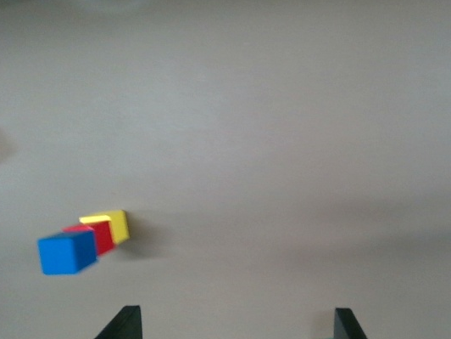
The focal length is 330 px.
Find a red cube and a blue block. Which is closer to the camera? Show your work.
Red cube: pixel (102, 228), depth ≈ 50.2 cm
Blue block: pixel (66, 252), depth ≈ 42.6 cm
Comparison: 42.6 < 50.2
Answer: blue block
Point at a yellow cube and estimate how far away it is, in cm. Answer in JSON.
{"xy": [117, 217], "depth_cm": 55.3}
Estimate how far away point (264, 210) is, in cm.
55.2
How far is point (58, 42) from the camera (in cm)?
53.8
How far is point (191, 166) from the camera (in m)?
0.550
